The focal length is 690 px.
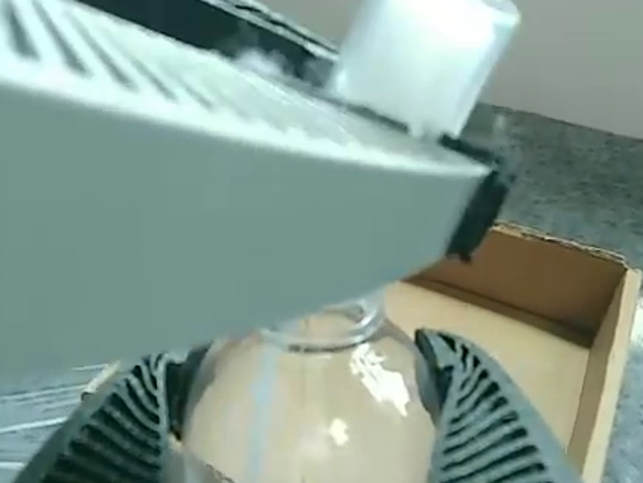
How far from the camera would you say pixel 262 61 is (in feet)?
0.292

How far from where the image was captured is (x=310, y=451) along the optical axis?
96 mm

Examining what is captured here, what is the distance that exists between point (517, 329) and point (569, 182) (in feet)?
0.446

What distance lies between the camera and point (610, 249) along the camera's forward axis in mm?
350

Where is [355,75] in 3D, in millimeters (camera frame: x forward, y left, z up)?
(84, -4, 21)

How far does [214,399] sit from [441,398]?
0.034m

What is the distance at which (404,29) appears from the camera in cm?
7.9

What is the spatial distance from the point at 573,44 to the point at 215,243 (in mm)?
424

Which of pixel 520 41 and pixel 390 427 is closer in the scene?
pixel 390 427

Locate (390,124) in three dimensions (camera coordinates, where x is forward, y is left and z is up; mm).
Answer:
(82, -8, 14)

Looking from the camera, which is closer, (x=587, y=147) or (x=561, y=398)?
(x=561, y=398)

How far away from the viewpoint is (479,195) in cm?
8.3

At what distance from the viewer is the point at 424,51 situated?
0.079 meters

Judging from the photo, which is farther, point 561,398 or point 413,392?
point 561,398

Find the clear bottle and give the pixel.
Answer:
(293, 451)

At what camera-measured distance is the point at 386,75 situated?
0.082 metres

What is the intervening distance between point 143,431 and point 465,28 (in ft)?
0.220

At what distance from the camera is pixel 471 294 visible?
0.316m
